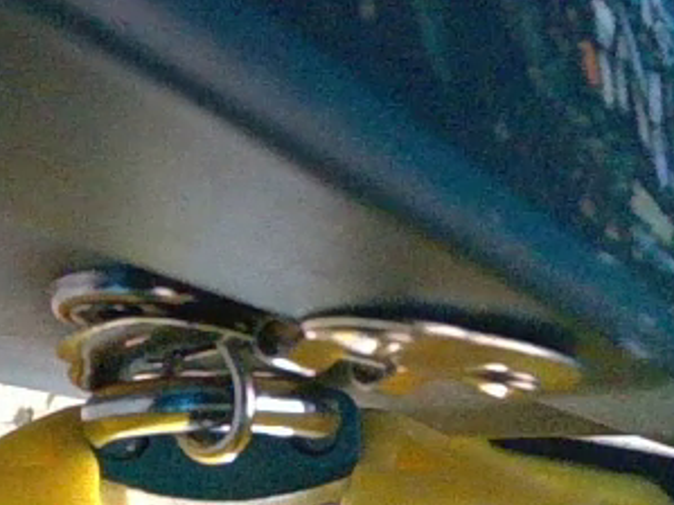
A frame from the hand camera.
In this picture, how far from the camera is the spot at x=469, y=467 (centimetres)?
8.2
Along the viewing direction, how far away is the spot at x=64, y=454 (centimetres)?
7.8
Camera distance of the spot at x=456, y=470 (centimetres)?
8.1
